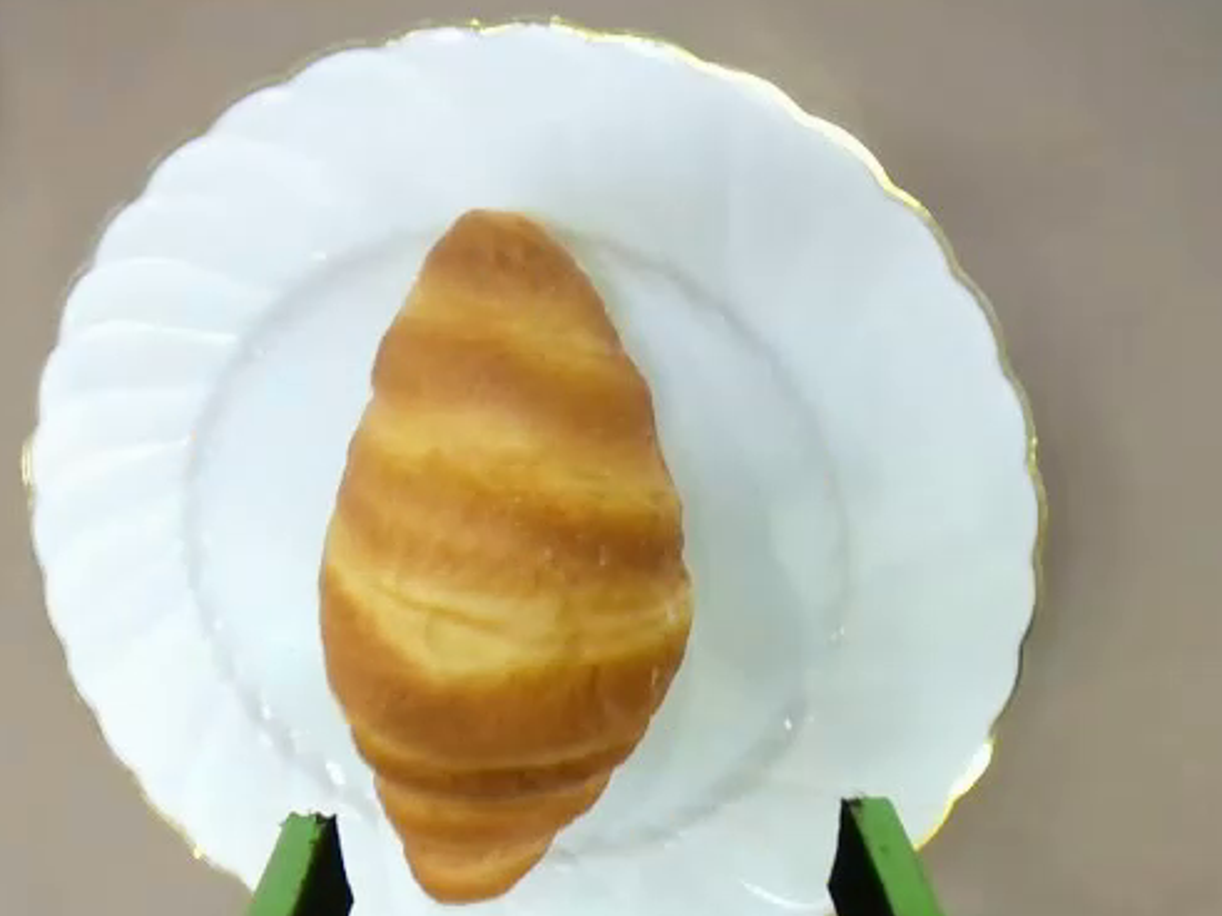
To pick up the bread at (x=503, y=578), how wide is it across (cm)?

6.2 cm

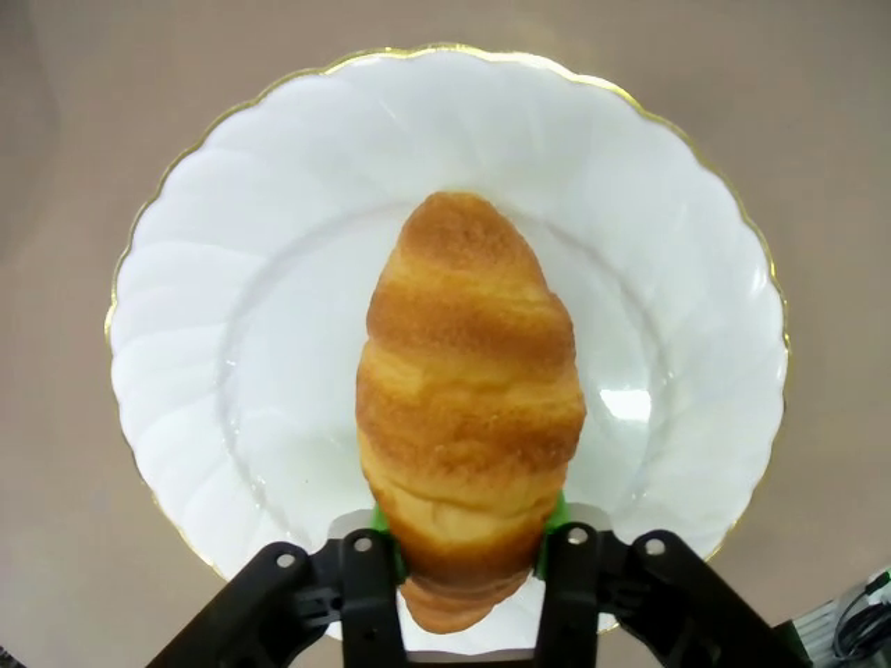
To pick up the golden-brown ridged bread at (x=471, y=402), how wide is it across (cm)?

4.9 cm

